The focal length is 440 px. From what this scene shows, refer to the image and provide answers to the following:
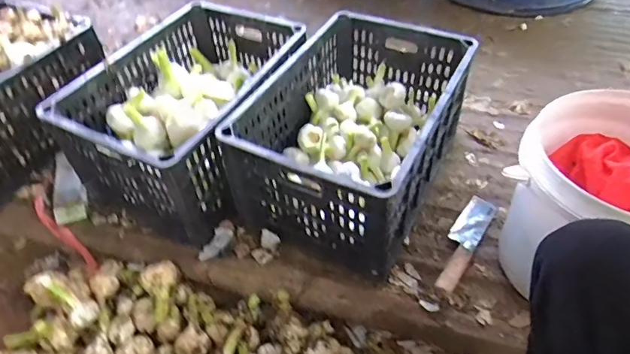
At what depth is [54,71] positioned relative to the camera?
0.981 meters

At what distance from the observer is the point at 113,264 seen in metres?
0.883

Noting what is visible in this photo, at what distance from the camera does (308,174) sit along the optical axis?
644 mm

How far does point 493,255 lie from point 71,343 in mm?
769

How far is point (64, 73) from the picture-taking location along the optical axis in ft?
3.299

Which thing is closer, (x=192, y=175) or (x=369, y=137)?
(x=192, y=175)

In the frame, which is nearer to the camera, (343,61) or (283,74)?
(283,74)

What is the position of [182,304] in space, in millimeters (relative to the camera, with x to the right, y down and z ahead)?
(-241, 232, 800)

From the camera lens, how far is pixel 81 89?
32.36 inches

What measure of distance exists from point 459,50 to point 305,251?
1.723ft

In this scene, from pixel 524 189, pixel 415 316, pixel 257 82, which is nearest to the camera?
pixel 524 189

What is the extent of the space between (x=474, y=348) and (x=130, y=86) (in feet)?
2.747

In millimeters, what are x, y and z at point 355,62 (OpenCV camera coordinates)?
(100, -277, 1063)

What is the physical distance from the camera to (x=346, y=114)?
941mm

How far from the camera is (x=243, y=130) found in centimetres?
75.3

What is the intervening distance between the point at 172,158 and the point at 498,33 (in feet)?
5.149

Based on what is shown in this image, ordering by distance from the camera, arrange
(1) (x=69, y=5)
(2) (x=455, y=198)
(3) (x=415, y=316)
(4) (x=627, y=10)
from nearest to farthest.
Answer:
(3) (x=415, y=316), (2) (x=455, y=198), (1) (x=69, y=5), (4) (x=627, y=10)

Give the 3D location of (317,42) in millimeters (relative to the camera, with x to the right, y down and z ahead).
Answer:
(6, -282, 919)

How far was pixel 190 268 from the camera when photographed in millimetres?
832

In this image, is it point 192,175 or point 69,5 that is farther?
point 69,5

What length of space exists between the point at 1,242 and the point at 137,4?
1.211 metres

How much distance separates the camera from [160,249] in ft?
2.739

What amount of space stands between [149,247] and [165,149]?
196 millimetres
